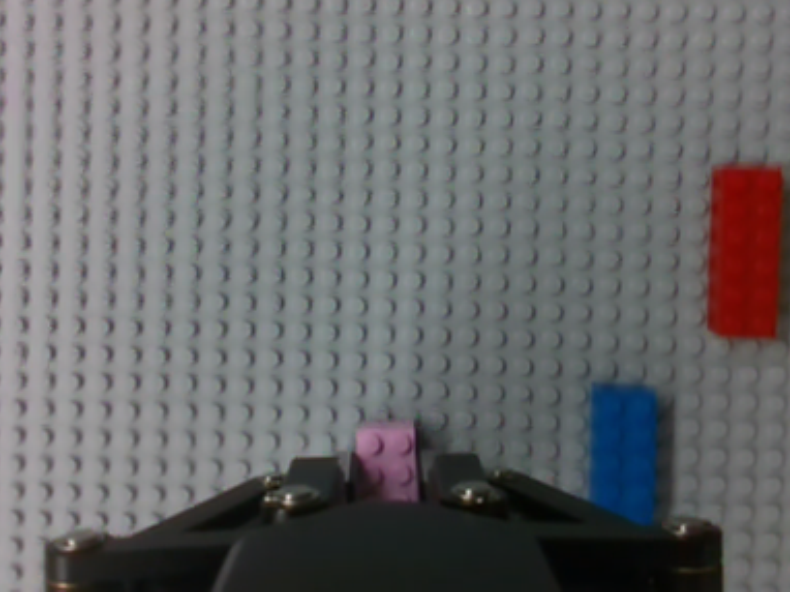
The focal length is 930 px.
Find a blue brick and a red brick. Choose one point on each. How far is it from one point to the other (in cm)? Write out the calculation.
Blue brick: at (625, 452), depth: about 25.3 cm
Red brick: at (745, 251), depth: about 25.0 cm
Offset across the image: about 6.3 cm
Depth offset = 25.3 - 25.0 = 0.3 cm
Straight-line distance = sqrt(offset across the image^2 + depth offset^2) = sqrt(6.3^2 + 0.3^2) = 6.3 cm
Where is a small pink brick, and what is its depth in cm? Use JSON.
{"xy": [391, 450], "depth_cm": 24.6}
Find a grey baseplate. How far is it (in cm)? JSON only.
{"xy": [253, 199], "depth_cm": 25.9}
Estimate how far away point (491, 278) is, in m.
0.26
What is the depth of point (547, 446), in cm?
26.1
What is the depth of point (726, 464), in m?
0.26
